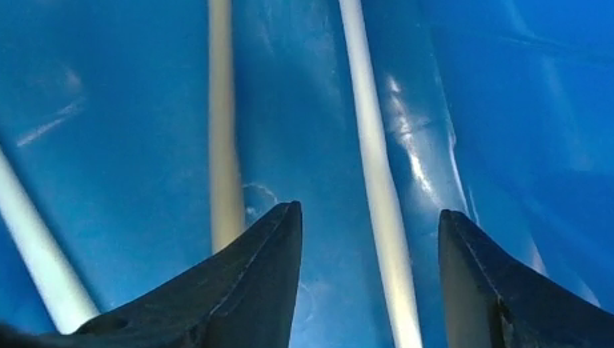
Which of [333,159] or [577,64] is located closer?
[577,64]

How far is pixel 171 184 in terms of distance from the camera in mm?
167

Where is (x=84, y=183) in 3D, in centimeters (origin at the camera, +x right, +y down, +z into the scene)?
(-6.0, 0.2, 16.6)

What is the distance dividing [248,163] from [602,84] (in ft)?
0.353

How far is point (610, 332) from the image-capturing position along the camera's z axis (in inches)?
2.70

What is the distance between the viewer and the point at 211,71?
15.3 cm

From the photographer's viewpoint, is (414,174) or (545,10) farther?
(414,174)

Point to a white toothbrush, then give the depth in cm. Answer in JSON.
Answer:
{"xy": [366, 102], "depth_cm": 15.0}

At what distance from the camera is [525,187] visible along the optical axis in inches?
4.85

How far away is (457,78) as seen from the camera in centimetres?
14.5

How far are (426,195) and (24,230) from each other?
0.111m

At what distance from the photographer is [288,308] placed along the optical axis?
0.129 meters

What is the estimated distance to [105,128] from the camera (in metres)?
0.161

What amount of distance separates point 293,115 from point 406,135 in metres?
0.033

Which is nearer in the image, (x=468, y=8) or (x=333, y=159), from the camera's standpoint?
(x=468, y=8)

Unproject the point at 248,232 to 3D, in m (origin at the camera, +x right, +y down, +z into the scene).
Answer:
(-0.012, 0.012, 0.125)

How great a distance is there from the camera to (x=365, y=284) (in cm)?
18.0

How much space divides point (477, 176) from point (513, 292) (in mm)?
78
